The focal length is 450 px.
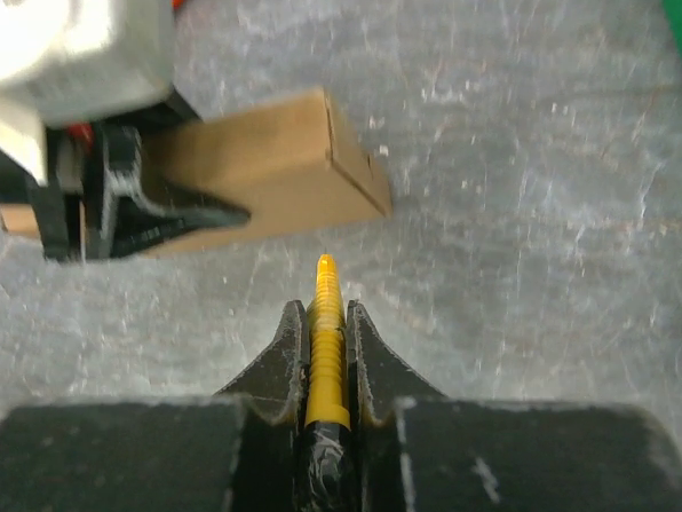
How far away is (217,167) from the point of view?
20.9 cm

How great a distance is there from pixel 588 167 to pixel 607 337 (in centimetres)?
10.7

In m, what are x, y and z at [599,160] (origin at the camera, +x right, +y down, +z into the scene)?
(0.164, -0.060, 0.284)

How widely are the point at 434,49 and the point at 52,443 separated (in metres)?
0.357

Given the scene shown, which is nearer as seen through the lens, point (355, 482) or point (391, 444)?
point (391, 444)

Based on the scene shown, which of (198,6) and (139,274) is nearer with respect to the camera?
(139,274)

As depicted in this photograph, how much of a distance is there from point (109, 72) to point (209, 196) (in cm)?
11.8

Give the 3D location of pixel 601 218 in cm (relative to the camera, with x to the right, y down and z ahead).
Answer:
(16.2, -2.3, 27.7)

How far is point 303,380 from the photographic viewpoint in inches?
3.66

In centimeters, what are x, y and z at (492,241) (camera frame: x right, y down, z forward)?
(9.9, -1.0, 29.4)

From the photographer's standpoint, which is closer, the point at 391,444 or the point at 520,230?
the point at 391,444

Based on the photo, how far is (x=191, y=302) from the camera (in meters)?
0.353

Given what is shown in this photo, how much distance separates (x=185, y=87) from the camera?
399 millimetres

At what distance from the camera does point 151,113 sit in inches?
8.01

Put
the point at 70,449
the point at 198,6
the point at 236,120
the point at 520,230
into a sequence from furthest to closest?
the point at 198,6, the point at 520,230, the point at 236,120, the point at 70,449

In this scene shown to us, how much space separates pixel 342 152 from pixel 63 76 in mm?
127

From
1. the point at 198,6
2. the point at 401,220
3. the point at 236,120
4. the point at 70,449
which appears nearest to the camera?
the point at 70,449

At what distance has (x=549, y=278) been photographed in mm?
279

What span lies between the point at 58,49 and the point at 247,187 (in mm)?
122

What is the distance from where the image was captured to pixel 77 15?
9.5cm

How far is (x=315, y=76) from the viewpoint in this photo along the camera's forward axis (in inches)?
14.19

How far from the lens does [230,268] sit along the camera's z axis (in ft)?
1.143

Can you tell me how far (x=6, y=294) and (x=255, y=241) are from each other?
0.265 m
